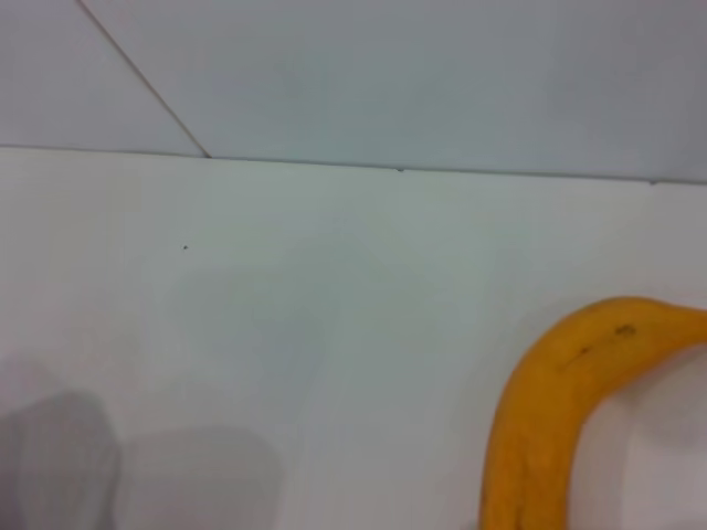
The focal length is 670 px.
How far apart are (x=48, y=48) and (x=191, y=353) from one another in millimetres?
184

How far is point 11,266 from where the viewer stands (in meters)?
0.460

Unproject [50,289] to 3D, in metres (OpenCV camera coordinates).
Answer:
(-0.201, 0.015, 0.436)

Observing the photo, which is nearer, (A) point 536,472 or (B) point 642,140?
(A) point 536,472

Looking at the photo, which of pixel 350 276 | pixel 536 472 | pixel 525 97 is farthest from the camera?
pixel 350 276

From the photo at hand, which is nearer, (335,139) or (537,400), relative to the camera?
(537,400)

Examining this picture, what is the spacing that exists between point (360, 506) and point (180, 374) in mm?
129

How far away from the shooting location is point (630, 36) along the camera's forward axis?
25.5cm

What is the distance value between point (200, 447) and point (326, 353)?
0.258 feet

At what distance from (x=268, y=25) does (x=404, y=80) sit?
67mm

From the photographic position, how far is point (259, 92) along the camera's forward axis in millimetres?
355

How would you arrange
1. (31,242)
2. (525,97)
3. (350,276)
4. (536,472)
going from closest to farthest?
(536,472)
(525,97)
(350,276)
(31,242)

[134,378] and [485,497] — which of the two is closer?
[485,497]

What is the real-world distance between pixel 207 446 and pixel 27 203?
26.0 cm

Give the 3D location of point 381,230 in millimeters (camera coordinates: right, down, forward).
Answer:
(12, -21, 374)

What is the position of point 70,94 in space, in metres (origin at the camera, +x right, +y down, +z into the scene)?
(-0.177, -0.105, 0.411)

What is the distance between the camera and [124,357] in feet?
1.270

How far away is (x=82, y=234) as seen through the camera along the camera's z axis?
0.453 meters

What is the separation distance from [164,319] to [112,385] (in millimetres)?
46

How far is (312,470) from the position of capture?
31.5 centimetres

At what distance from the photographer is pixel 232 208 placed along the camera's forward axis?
1.380 feet

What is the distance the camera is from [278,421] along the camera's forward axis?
0.335 metres

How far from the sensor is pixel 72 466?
360mm
